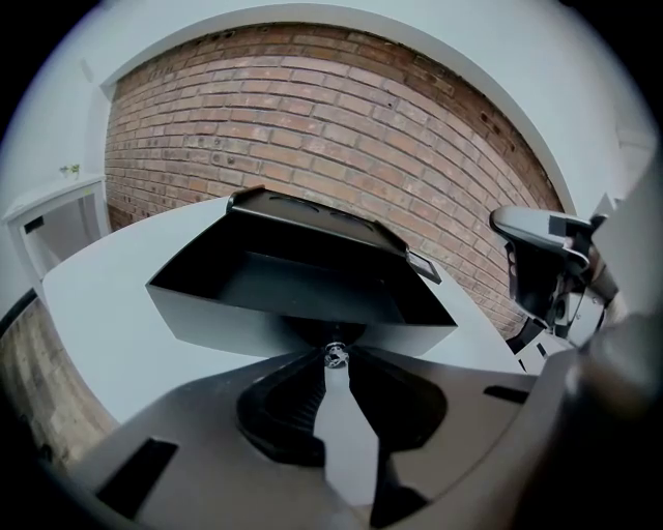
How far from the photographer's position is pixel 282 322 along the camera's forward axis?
105 millimetres

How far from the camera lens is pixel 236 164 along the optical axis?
0.454 meters

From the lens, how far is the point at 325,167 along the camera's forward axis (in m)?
0.457

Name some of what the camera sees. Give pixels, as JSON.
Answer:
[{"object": "small shiny knob", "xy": [333, 355]}]

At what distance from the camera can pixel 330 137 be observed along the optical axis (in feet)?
1.346

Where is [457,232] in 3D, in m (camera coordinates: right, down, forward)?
(0.493, -0.138, 0.520)

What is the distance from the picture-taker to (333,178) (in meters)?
0.474

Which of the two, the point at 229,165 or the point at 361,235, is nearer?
the point at 361,235

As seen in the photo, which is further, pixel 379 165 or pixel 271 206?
pixel 379 165

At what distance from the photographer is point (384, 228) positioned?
0.900 ft

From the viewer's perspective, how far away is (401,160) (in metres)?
0.429

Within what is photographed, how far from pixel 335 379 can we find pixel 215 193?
0.729m

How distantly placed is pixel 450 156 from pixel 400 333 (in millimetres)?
620

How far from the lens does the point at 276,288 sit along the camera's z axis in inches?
7.01

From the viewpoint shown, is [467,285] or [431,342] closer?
[431,342]

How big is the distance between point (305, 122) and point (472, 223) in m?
0.720

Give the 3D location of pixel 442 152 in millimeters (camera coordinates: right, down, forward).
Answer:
(371, -389, 395)

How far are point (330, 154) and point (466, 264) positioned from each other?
0.717 metres
